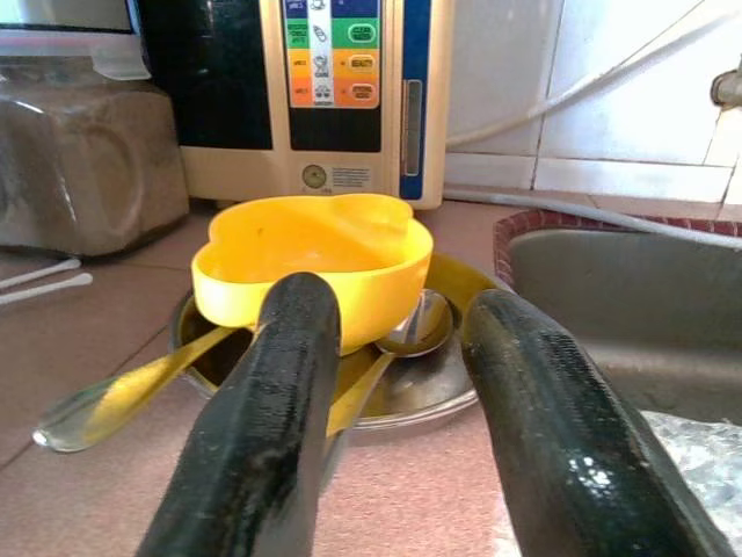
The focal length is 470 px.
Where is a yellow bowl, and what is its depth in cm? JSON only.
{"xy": [362, 240], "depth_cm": 25.8}
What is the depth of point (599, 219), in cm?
41.9
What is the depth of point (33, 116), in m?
0.269
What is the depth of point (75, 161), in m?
0.281
